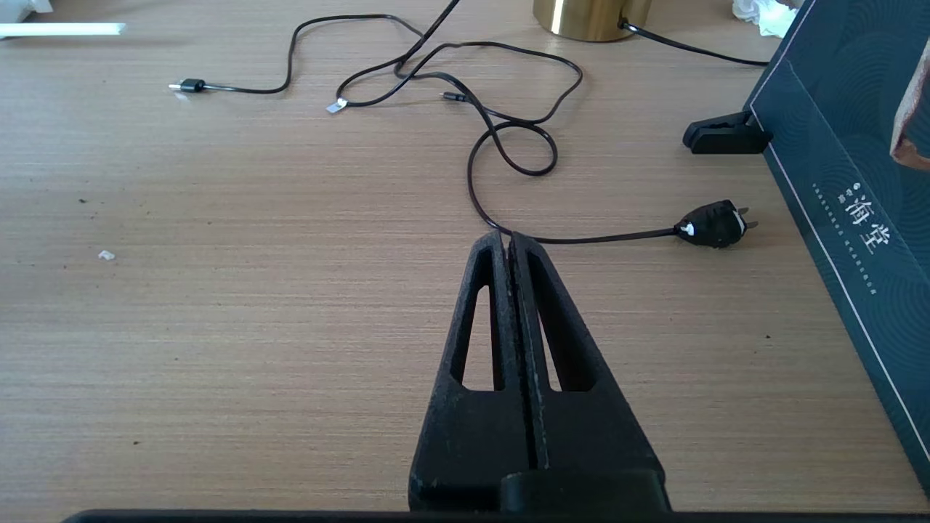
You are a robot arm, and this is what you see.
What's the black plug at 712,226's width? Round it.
0.03 m.
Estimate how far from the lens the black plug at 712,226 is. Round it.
0.33 m.
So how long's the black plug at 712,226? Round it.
0.05 m.
